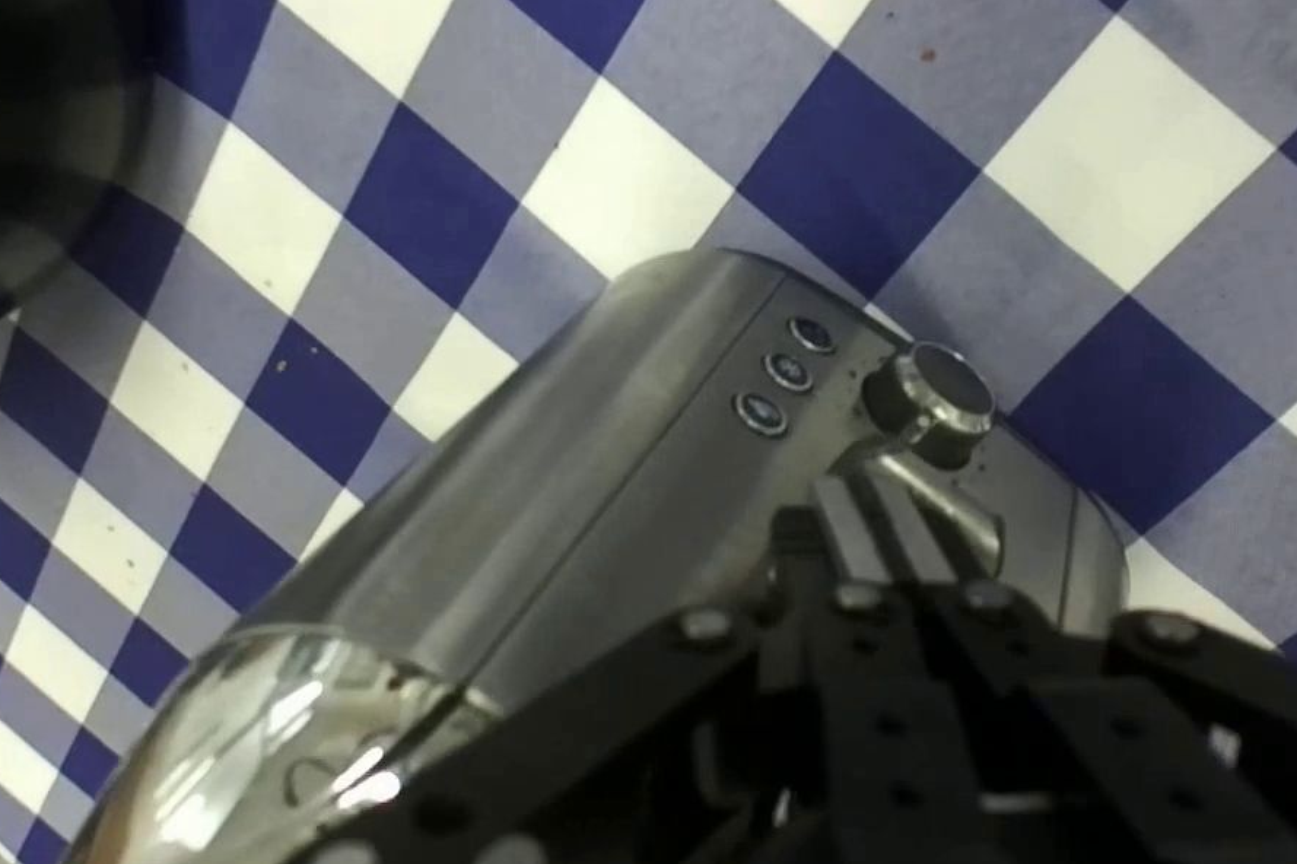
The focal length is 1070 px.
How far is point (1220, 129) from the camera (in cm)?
22.7
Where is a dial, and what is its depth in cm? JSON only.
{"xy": [947, 390], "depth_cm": 21.5}
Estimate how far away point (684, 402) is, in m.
0.19
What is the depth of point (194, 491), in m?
0.38
